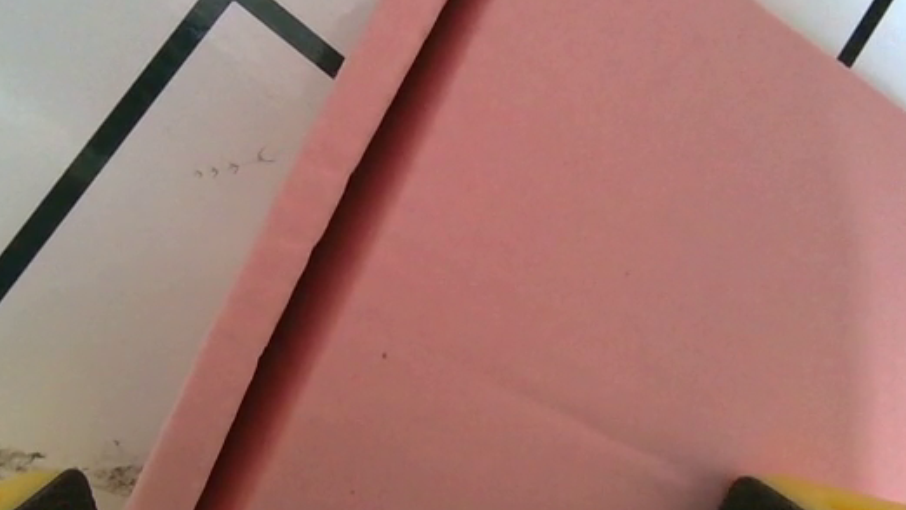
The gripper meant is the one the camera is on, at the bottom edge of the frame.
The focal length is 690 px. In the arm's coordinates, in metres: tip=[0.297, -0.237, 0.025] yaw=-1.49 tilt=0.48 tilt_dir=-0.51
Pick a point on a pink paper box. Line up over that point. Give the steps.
Pink paper box: at (599, 133)
Spot straight below the gripper: (410, 505)
Offset right in the image ≈ 0.021 m
Offset up in the image ≈ 0.050 m
Image right, in the arm's axes = (cos(yaw), sin(yaw)) = (cos(-1.49), sin(-1.49)) = (0.081, -0.997)
Image up, in the arm's axes = (-sin(yaw), cos(yaw)) = (0.997, 0.081)
Move = offset right × image right + offset up × image up = 0.021 × (0.081, -0.997) + 0.050 × (0.997, 0.081) = (0.052, -0.017) m
Target = tip + move = (0.297, -0.237) + (0.052, -0.017) = (0.349, -0.254) m
Length of the move = √(0.052² + (-0.017)²) = 0.055 m
Lined up before the move (within 0.02 m)? 0.055 ≥ 0.02, so no
